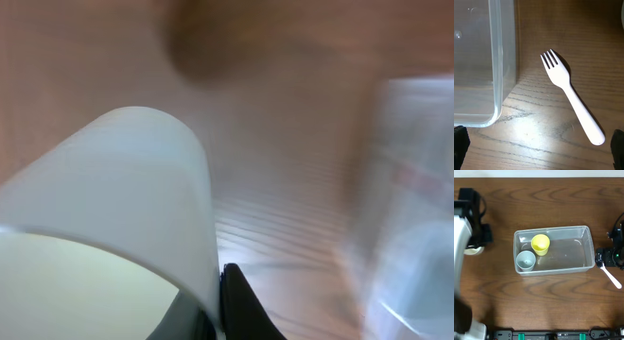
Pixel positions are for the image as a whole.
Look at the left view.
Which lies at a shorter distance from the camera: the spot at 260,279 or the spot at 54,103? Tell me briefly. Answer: The spot at 54,103, it seems.
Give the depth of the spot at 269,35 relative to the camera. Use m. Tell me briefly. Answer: Looks like 0.245 meters.
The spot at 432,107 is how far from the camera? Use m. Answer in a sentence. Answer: The depth is 0.264 meters.
